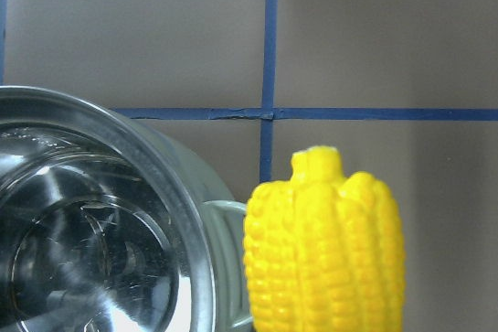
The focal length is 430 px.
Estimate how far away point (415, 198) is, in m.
0.35
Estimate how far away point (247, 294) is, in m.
0.25
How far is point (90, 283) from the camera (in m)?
0.33
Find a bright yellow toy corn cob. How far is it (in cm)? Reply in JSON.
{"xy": [323, 257], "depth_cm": 11.3}
